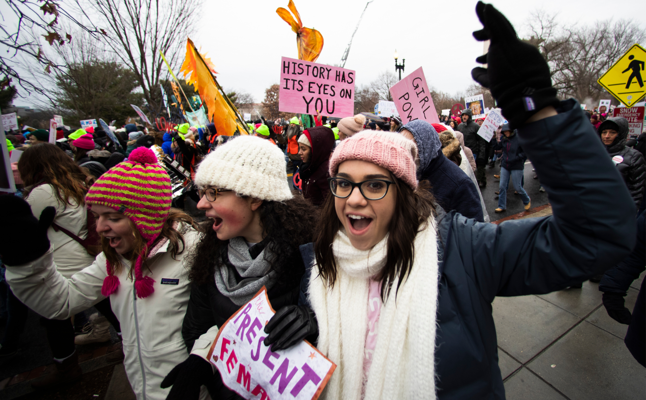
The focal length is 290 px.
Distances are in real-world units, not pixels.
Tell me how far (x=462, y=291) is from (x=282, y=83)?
3.68m

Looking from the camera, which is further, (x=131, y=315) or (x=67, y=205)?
(x=67, y=205)

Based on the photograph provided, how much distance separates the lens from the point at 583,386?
2.46 meters

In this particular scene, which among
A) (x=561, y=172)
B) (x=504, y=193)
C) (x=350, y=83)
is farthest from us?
(x=504, y=193)

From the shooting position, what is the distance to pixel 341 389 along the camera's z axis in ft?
4.27

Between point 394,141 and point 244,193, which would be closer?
point 394,141

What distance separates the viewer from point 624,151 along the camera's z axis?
12.5 feet

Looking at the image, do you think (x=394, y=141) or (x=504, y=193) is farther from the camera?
(x=504, y=193)

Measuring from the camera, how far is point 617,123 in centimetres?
401

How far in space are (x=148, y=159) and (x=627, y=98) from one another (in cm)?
715

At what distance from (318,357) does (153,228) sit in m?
1.35

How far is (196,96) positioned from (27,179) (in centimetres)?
1393

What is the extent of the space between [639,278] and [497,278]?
15.8 ft

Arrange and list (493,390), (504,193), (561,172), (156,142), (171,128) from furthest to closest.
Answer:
1. (171,128)
2. (156,142)
3. (504,193)
4. (493,390)
5. (561,172)

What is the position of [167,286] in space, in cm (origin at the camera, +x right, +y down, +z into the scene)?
(-96, 53, 178)

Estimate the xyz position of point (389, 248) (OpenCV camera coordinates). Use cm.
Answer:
(29, 21, 127)

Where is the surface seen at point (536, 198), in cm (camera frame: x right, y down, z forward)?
(558, -4, 756)

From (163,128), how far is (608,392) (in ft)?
76.8

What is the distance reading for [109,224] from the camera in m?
1.76

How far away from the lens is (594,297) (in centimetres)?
361

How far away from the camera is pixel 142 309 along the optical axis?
5.72 feet

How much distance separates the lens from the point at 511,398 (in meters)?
2.41

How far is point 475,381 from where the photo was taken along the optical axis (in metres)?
1.09
